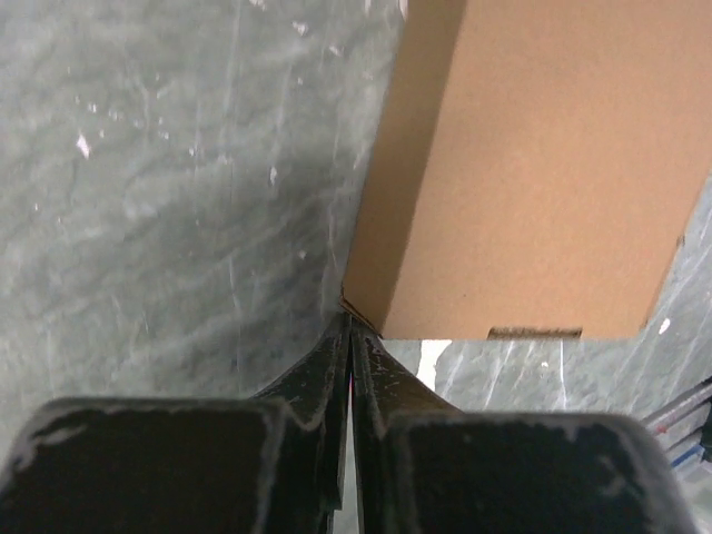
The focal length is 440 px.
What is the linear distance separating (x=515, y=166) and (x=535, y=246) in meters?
0.028

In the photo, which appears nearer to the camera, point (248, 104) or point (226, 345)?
point (248, 104)

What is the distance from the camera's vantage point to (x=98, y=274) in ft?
0.372

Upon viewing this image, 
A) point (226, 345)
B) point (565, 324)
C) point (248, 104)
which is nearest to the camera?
point (248, 104)

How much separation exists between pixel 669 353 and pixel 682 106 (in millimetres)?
192

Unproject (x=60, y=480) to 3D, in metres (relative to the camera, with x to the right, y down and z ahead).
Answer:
(-0.021, 0.015, 0.030)

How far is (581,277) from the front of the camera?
0.500 ft

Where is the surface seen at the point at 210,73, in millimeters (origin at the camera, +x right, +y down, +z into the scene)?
(-37, -50, 110)

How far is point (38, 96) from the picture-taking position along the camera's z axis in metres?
0.096

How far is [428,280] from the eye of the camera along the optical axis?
0.413 ft

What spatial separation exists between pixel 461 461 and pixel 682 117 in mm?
171

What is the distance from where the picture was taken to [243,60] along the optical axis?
4.41 inches

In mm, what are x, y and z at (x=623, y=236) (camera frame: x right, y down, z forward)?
(96, -12, 155)

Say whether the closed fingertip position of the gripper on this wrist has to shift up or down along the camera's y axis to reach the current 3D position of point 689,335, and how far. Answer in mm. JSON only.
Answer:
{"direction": "down", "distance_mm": 24}

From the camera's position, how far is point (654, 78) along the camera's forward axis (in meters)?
0.138

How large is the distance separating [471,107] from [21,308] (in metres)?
0.126

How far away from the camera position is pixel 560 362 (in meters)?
0.223

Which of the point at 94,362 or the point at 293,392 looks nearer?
the point at 293,392

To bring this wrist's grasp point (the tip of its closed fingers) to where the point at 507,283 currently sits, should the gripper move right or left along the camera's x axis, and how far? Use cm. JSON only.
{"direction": "right", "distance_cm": 4.7}

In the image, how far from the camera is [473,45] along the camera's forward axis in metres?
0.110

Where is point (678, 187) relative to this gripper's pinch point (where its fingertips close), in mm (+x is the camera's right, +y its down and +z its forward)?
(118, -49, 10)

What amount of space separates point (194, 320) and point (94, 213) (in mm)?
40

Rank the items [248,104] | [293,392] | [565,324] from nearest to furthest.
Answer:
[293,392], [248,104], [565,324]

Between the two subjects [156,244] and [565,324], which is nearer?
[156,244]

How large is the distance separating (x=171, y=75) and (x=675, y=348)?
32.1cm

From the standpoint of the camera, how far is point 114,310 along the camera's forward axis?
118 mm

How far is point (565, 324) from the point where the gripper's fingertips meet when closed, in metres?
0.076
